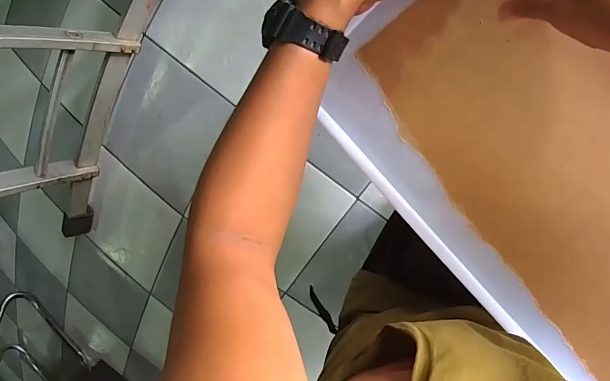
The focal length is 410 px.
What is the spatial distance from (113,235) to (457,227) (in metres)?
0.978

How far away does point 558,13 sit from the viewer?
231 millimetres

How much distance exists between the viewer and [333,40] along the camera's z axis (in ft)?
1.003

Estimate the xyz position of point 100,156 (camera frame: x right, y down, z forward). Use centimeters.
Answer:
(-53.0, -8.6, 96.0)

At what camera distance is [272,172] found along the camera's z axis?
33.1 cm

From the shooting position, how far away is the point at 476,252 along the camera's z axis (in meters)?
0.363

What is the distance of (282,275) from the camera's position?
94.0 centimetres

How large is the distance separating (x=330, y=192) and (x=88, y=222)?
2.345 ft

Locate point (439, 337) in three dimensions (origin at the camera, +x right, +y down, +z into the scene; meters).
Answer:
(0.091, 0.106, 0.269)

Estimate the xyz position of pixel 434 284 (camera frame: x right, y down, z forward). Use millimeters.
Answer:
(127, 95, 390)

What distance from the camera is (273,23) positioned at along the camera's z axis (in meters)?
0.306

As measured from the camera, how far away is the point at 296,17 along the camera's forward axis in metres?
0.295

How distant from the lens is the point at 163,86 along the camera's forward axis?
0.866 metres

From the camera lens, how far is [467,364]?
23.6 cm
